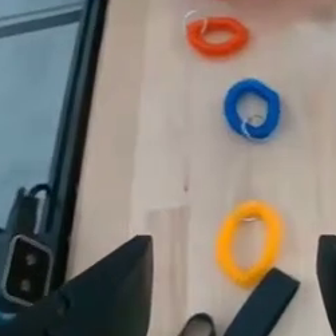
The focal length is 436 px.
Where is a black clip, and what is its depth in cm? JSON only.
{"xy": [261, 310], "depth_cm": 26.9}
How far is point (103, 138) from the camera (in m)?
0.380
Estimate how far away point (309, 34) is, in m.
0.377
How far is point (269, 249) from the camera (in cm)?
29.4
